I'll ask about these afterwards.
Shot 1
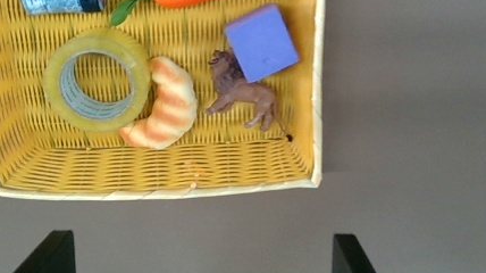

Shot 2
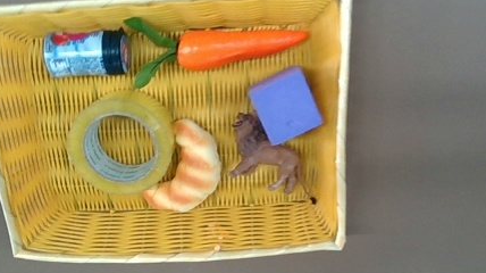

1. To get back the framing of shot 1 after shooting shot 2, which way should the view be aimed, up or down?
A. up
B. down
B
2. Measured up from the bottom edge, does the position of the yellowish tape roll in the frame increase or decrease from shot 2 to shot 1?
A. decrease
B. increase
B
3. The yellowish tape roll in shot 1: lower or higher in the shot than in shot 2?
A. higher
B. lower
A
